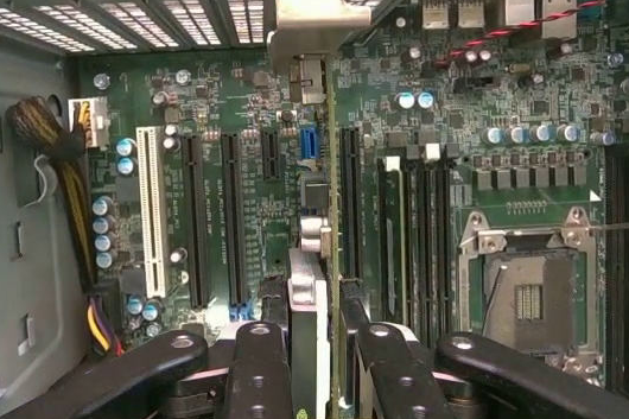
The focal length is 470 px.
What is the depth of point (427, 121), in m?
0.25
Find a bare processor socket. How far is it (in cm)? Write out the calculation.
Location: (531, 292)
Endpoints: (458, 295), (596, 291)
Apparent size = sqrt((596 - 458)**2 + (295 - 291)**2) = 138 px
True size ~ 7.8 cm
Distance from the camera = focal length * true size / apparent size = 470 * 7.8 / 138 = 26.6 cm
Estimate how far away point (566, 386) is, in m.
0.08
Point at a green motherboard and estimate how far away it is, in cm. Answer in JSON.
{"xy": [437, 162], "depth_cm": 23.5}
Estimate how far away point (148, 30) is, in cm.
19.0
